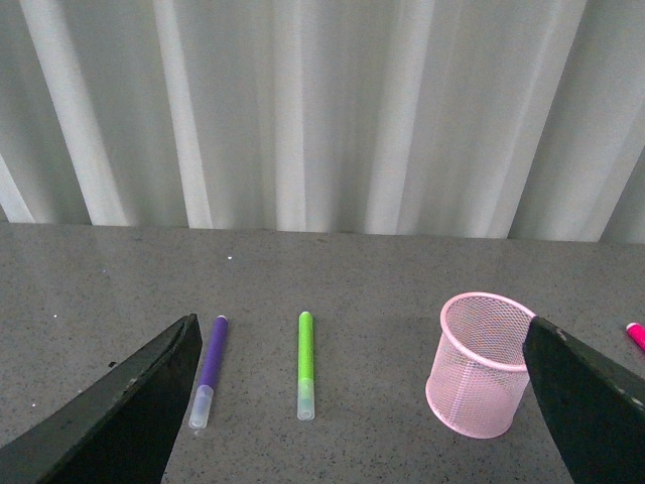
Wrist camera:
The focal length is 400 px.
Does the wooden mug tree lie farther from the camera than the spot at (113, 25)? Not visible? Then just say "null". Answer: null
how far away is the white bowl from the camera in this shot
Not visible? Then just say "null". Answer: null
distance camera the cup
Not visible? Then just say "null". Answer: 31.3 cm
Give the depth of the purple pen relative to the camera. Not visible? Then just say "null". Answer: 40.2 cm
